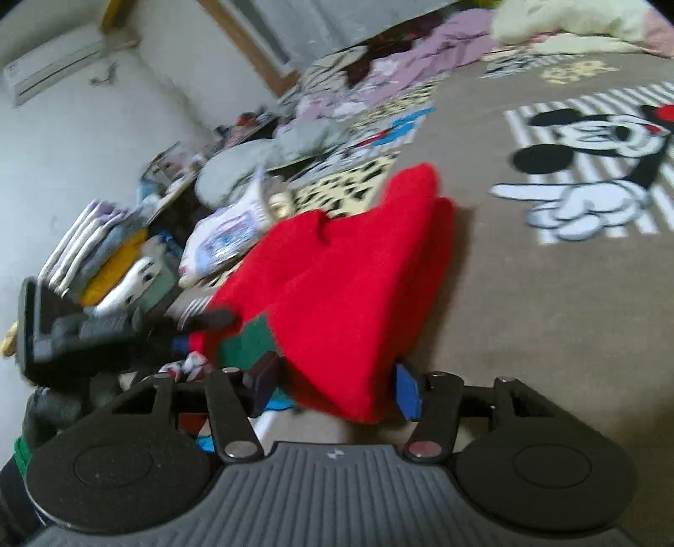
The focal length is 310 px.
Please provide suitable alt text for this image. A black gripper grasps a red fabric item over a bed in a cluttered room.
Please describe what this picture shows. A black gripper holds a red fabric item with a green patch above a bed covered in a greyish-brown spread with a cartoon mouse design, while folded cloths and other household items are piled in the background near a white wall.
Has pixel (140, 75) got more than 74 cm of space between it and the camera? Yes.
